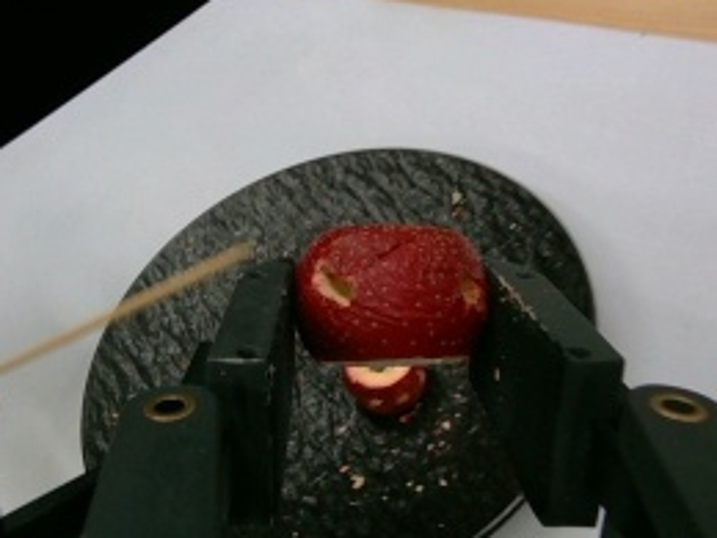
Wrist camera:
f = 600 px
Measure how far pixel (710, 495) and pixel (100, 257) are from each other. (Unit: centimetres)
35.4
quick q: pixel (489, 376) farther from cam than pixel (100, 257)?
no
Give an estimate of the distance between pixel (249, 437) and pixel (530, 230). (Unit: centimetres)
19.2
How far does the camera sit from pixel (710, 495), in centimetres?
5.6
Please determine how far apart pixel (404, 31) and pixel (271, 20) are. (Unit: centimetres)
14.4
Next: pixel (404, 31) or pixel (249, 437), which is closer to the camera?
pixel (249, 437)
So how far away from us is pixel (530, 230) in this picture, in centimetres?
24.3
